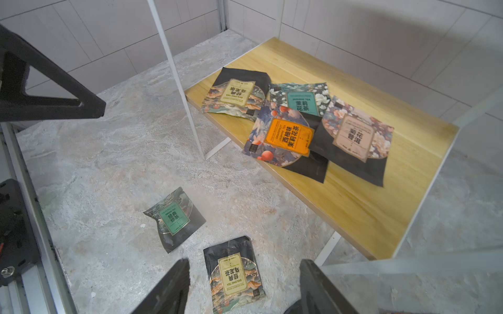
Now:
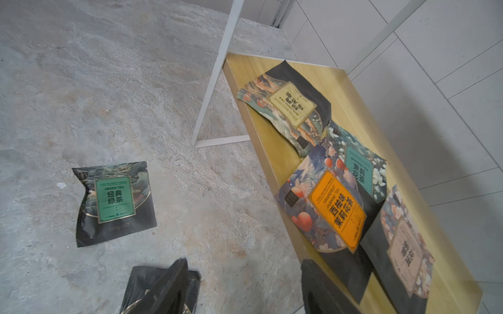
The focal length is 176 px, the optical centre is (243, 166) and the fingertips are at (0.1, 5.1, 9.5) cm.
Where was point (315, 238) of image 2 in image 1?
[277, 161]
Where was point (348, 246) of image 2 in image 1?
[302, 154]
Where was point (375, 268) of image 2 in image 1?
[326, 157]
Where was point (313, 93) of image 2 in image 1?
[251, 75]
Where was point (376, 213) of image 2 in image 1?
[318, 124]
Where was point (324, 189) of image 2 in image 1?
[274, 130]
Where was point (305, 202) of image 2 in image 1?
[263, 145]
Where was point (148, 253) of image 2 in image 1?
[209, 239]
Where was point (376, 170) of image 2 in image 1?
[318, 95]
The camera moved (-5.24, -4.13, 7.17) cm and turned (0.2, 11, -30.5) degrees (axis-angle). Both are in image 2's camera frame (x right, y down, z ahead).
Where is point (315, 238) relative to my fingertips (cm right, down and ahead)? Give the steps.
In image 1: (277, 161)
Lens distortion: small
Corrected for the turn = (277, 161) rotated by (-0.2, -11, 30.5) degrees = (242, 171)
Shift in x = 242 - 315 = -73 px
Pixels from centre = 242 - 243 = -1 px
Depth = (focal length · move right - pixels from centre · move ahead) / shift = (176 · (-5.24) - (-1) · 7.17) / (-73) = (-922.24 - (-7.17)) / (-73) = -915.07 / (-73) = 12.5 cm
Right of the camera ≈ 5.1 cm
Down from the camera ≈ 4.8 cm
From the fingertips = (right, down, depth) - fingertips = (5.1, 4.8, 12.5) - (0.1, 5.1, 9.5) = (5.0, -0.3, 3.0) cm
Would closing now pinch that exact spot? no
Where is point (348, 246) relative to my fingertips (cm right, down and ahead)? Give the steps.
In image 1: (302, 154)
Lens distortion: small
Corrected for the turn = (302, 154) rotated by (-0.2, -11, 30.5) degrees = (266, 177)
Shift in x = 266 - 348 = -82 px
Pixels from centre = 266 - 243 = 23 px
Depth = (focal length · move right - pixels from centre · move ahead) / shift = (176 · (-5.24) - 23 · 7.17) / (-82) = (-922.24 - 164.91) / (-82) = -1087.15 / (-82) = 13.3 cm
Right of the camera ≈ 7.9 cm
Down from the camera ≈ 5.6 cm
From the fingertips = (right, down, depth) - fingertips = (7.9, 5.6, 13.3) - (0.1, 5.1, 9.5) = (7.8, 0.5, 3.8) cm
Would closing now pinch that exact spot? no
